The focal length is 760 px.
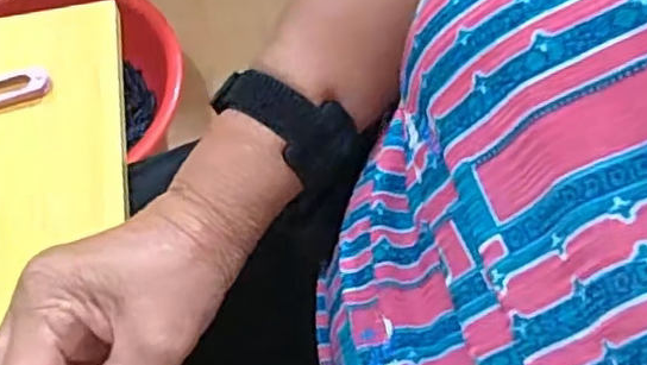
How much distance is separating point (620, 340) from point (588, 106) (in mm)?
58

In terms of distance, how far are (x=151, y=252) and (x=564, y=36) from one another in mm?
185

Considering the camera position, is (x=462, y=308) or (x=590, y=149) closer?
(x=590, y=149)

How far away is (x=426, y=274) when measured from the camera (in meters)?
0.272

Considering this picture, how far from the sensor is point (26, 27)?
18.69 inches

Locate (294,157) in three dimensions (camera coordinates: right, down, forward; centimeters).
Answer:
(-1.4, -1.2, 34.7)

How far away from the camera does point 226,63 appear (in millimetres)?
1133

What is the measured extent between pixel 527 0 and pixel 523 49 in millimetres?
15

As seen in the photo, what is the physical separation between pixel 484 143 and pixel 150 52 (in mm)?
863

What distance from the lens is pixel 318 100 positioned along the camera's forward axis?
1.116 ft

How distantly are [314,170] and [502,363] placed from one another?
0.448 feet

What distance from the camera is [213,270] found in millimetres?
322

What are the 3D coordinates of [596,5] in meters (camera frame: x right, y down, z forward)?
(0.070, -0.046, 0.203)

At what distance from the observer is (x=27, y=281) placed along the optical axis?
0.297 metres

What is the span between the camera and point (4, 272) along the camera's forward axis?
41.5 centimetres

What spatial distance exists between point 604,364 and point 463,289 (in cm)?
6.1

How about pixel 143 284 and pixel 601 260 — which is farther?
pixel 143 284

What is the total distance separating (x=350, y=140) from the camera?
1.140 feet

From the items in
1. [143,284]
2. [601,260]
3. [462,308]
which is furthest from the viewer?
[143,284]

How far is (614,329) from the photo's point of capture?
19.5 cm

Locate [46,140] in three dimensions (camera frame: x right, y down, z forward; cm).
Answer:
(-17.0, -2.5, 45.2)

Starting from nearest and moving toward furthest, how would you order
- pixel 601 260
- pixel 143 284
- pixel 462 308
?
pixel 601 260 → pixel 462 308 → pixel 143 284
